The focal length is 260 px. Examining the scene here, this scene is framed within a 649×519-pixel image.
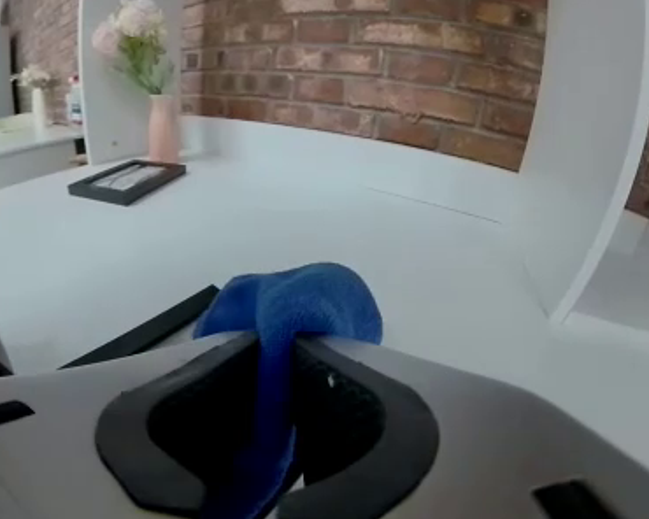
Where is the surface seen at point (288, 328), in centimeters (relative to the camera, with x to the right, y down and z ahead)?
(-1.3, 2.7, 10.4)

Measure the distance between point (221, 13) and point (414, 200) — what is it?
583 mm

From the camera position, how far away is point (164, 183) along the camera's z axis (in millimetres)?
327

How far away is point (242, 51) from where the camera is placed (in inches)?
17.54

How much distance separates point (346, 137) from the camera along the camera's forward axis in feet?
1.36

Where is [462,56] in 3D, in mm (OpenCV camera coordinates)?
(248, -319, 350)

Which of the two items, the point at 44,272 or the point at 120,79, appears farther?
the point at 120,79

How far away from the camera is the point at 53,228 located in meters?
0.19

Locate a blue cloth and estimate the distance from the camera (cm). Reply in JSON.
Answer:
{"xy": [293, 304], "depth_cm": 10.7}

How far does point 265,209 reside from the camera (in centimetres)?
31.2

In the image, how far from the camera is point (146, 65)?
291mm

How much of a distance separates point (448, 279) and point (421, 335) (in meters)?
0.09

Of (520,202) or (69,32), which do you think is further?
(69,32)

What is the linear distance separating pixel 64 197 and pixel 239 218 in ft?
0.85

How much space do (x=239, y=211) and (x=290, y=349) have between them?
230 millimetres

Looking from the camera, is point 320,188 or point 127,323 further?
point 320,188

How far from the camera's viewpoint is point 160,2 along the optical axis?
30.2 centimetres

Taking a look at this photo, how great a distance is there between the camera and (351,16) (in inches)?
14.15
